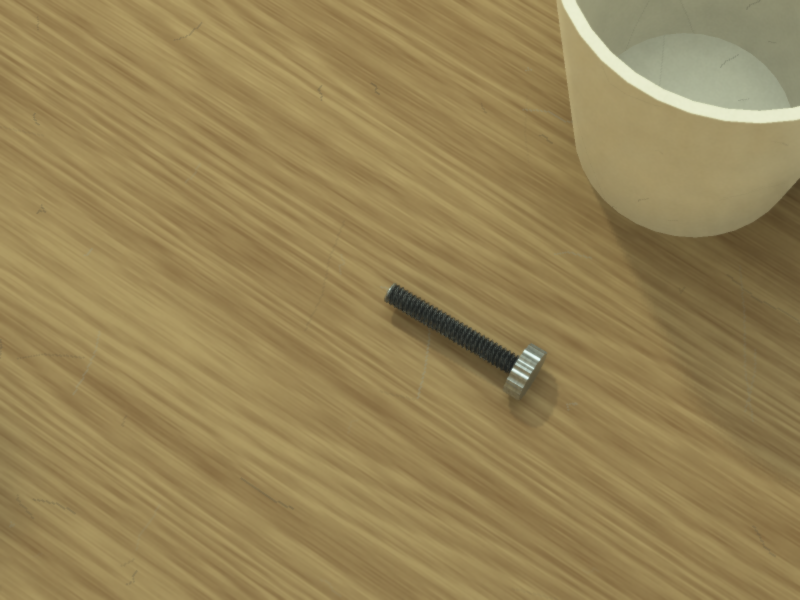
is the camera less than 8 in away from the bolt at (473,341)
no
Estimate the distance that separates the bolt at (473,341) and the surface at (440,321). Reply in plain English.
Looks like 0.4 in.
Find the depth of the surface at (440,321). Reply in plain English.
About 20.0 in from the camera.
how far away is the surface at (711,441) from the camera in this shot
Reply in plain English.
The depth is 19.9 in.
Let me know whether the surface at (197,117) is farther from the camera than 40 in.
no
